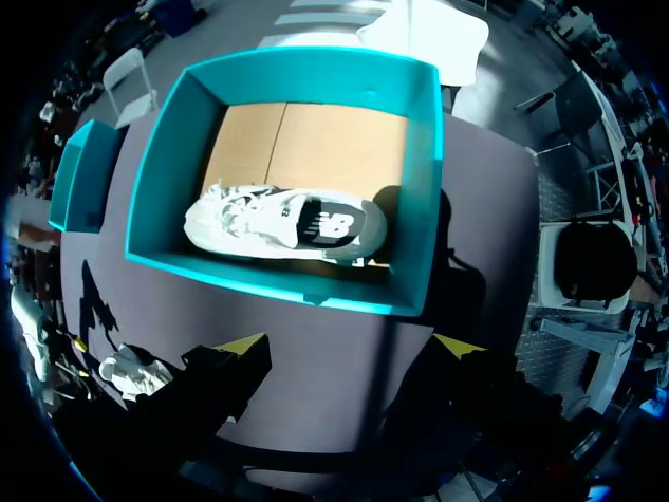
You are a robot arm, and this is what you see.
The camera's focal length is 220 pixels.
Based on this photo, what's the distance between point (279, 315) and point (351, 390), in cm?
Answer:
17.9 centimeters
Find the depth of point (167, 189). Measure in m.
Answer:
0.266 meters
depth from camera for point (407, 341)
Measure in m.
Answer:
0.324 meters
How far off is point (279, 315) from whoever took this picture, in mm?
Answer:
333 millimeters
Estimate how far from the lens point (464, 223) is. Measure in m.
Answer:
0.320 meters
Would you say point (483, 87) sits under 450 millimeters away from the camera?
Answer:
Nope
